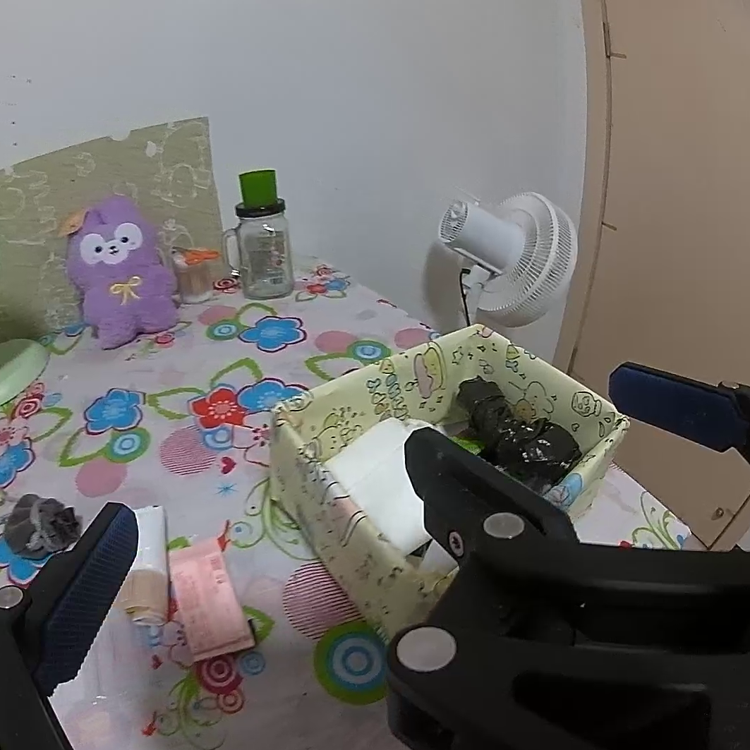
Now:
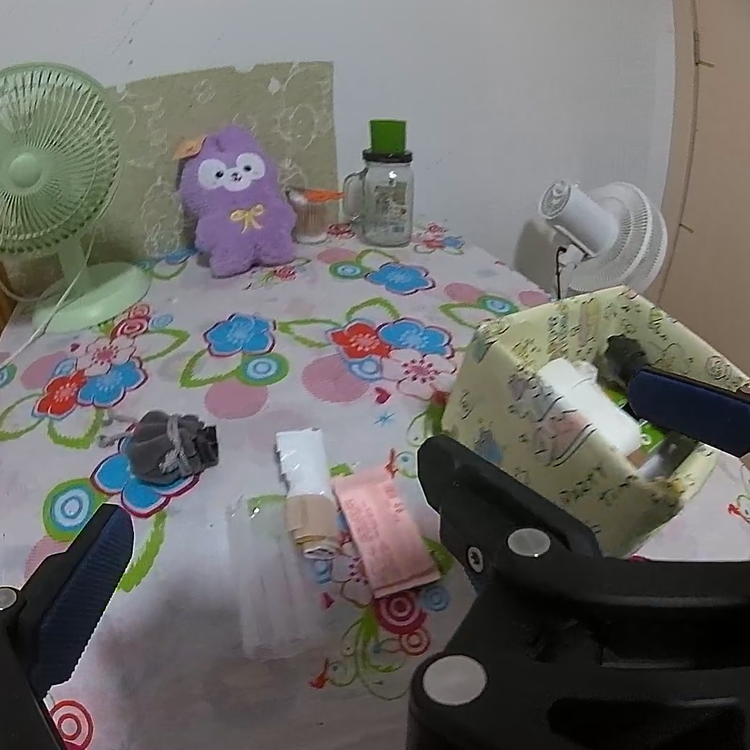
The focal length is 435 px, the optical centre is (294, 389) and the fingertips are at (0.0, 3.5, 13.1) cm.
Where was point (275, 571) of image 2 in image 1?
[112, 636]
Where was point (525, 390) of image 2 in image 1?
[306, 473]
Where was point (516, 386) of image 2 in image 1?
[301, 469]
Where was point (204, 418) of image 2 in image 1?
[70, 498]
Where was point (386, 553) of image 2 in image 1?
[204, 622]
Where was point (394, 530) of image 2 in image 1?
[213, 600]
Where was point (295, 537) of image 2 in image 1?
[125, 608]
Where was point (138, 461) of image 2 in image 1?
[12, 542]
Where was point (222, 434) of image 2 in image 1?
[82, 514]
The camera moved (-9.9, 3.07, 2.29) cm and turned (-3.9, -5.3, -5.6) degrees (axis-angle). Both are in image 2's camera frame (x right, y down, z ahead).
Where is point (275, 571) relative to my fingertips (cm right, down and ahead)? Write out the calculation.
Same point in image 1: (112, 636)
Lens distortion: too large to triangulate
Estimated depth ≈ 23.9 cm
Right of the camera ≈ -1.1 cm
Down from the camera ≈ 10.7 cm
From the fingertips = (right, down, depth) - fingertips = (-1.1, 10.7, 23.9) - (0.0, 3.5, 13.1) = (-1.1, 7.2, 10.8) cm
Between the fingers? no
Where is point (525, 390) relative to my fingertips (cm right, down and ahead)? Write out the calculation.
Same point in image 1: (306, 473)
Lens distortion: too large to triangulate
Estimated depth ≈ 21.0 cm
Right of the camera ≈ 12.4 cm
Down from the camera ≈ 0.1 cm
From the fingertips = (right, down, depth) - fingertips = (12.4, 0.1, 21.0) - (0.0, 3.5, 13.1) = (12.4, -3.4, 7.9) cm
Between the fingers? no
